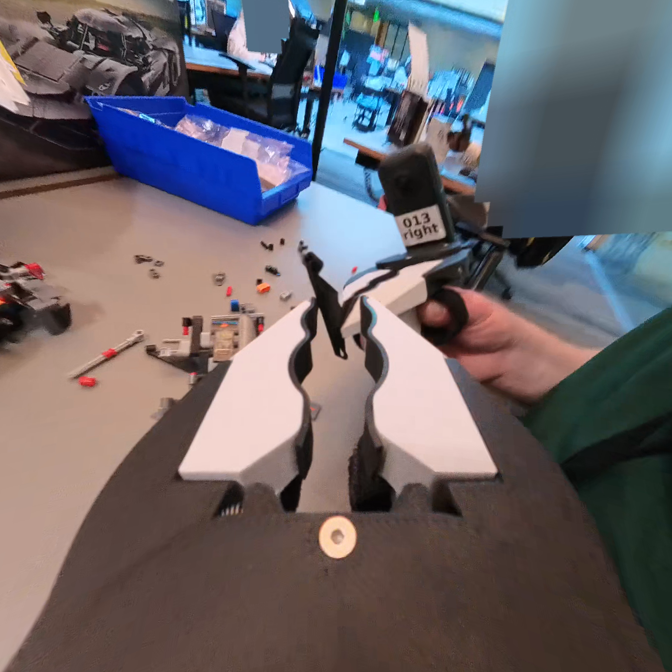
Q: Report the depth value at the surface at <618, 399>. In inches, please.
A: Its depth is about 7.8 inches.
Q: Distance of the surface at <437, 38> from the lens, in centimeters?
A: Somewhere near 462.6 centimeters.
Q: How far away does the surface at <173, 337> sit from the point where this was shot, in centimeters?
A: I'd estimate 29.3 centimeters.
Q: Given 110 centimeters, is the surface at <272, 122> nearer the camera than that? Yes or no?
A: No.
